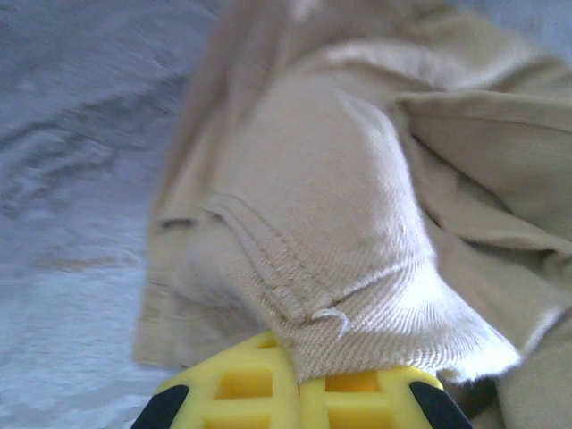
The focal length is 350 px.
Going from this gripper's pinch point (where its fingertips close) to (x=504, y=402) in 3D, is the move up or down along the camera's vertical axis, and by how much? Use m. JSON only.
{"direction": "down", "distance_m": 0.066}

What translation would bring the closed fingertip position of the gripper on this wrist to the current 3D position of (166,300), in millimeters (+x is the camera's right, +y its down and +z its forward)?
(-87, 24, 149)

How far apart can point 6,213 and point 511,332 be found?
0.358 meters

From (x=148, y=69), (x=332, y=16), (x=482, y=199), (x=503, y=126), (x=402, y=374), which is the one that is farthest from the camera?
(x=148, y=69)

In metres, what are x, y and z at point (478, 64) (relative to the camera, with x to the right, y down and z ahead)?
(0.125, -0.100, 0.231)

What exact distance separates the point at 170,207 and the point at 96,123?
11.9 centimetres

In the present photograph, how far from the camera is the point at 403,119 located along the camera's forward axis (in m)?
0.205

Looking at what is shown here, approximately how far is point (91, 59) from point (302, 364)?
1.089ft

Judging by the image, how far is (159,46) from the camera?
0.296 metres

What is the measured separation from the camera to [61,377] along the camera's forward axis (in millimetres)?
255

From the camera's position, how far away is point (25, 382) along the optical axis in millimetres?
257

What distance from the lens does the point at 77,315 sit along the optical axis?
262 mm

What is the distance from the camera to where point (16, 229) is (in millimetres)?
278

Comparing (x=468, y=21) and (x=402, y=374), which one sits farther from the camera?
(x=468, y=21)

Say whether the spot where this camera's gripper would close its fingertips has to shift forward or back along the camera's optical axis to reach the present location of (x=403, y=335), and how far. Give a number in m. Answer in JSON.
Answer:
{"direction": "back", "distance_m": 0.019}

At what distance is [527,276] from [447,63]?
143mm

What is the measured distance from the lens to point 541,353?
0.611 feet

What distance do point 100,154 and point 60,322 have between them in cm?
13.4

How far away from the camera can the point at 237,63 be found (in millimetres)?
257

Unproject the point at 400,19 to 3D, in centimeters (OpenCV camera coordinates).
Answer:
(8.3, -14.7, 26.0)

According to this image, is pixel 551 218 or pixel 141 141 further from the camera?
pixel 141 141

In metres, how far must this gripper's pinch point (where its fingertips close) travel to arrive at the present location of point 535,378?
0.164

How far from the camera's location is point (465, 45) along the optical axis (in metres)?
0.238

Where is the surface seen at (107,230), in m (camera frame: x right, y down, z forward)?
(-0.142, 0.012, 0.272)

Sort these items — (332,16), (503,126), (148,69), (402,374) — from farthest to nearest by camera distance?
1. (148,69)
2. (332,16)
3. (503,126)
4. (402,374)

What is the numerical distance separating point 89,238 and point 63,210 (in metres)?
0.034
